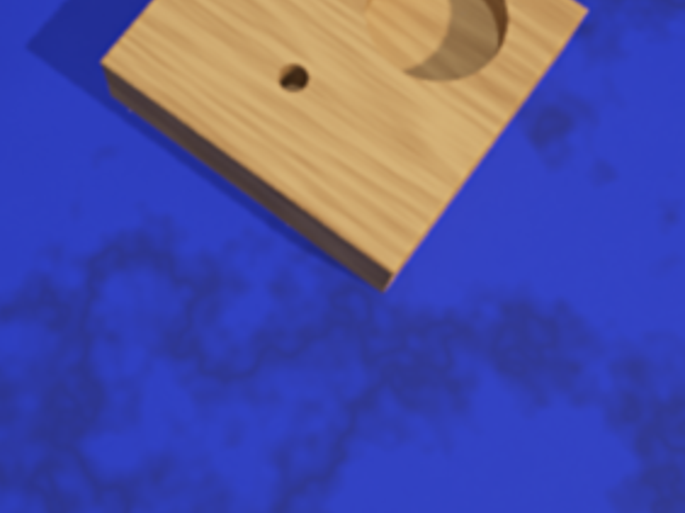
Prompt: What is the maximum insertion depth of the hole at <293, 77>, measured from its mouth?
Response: about 0.013 meters

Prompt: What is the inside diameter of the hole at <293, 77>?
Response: about 0.007 meters

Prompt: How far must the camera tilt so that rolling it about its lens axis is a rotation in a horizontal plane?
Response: about 14 deg

